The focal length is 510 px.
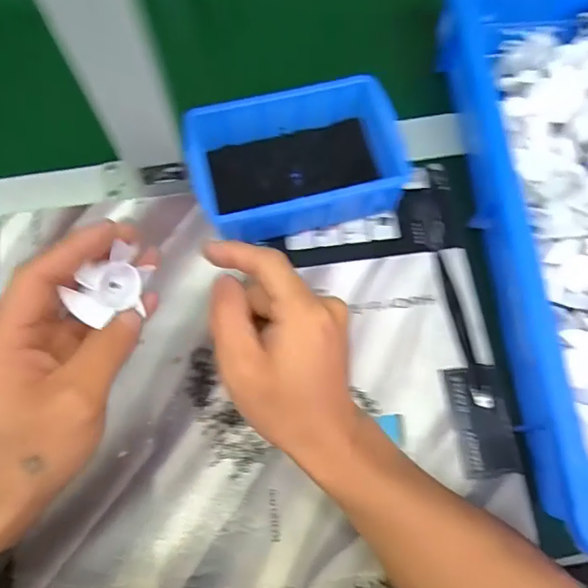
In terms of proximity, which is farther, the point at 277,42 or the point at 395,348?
the point at 277,42

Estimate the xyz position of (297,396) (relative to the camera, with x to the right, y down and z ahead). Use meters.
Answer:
(0.002, 0.051, 0.252)

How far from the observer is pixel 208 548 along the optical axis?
313 mm

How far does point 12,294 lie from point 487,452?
29.4 cm

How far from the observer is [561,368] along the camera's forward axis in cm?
27.5

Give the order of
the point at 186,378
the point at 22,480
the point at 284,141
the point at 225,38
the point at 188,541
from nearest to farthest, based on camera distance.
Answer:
the point at 22,480 < the point at 188,541 < the point at 186,378 < the point at 284,141 < the point at 225,38

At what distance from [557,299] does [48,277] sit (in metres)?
0.30

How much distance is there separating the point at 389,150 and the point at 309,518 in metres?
0.26

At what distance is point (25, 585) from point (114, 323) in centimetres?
18.0

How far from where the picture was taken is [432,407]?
34.5 cm

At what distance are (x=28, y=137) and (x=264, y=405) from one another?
1.72 metres

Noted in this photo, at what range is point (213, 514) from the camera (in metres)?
0.32

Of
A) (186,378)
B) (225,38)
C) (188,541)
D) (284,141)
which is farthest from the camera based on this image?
(225,38)

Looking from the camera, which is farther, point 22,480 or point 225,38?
point 225,38

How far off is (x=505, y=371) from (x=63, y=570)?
0.31 metres

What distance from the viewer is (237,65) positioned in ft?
2.75

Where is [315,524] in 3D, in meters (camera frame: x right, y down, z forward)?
(0.014, 0.146, 0.320)

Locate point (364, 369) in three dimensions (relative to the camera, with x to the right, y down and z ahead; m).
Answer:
(0.050, 0.053, 0.358)

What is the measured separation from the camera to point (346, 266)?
378 millimetres

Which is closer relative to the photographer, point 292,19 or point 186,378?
point 186,378

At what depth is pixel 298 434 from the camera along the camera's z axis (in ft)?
0.85

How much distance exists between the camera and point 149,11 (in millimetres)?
724

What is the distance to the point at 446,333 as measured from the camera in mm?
362
